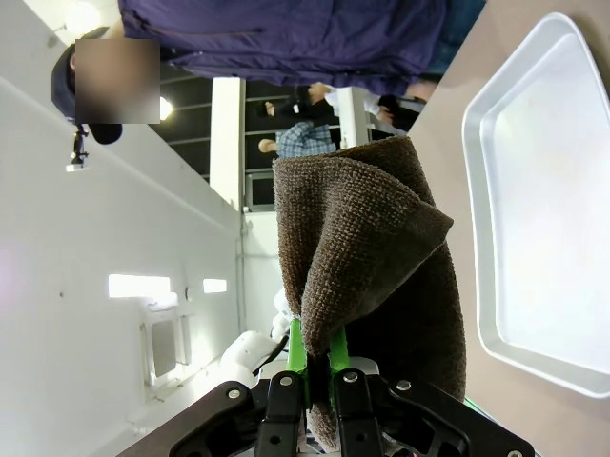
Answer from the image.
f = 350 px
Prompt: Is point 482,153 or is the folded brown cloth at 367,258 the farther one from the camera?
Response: point 482,153

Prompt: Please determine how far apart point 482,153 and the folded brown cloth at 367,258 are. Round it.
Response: 45 cm

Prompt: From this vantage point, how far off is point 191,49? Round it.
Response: 63 cm

